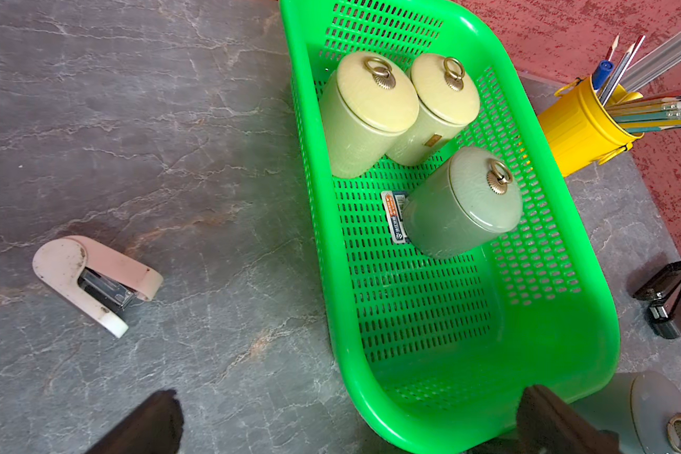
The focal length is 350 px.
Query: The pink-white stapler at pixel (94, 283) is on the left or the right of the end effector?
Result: left
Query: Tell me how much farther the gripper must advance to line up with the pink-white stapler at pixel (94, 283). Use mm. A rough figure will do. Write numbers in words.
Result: one hundred sixteen millimetres
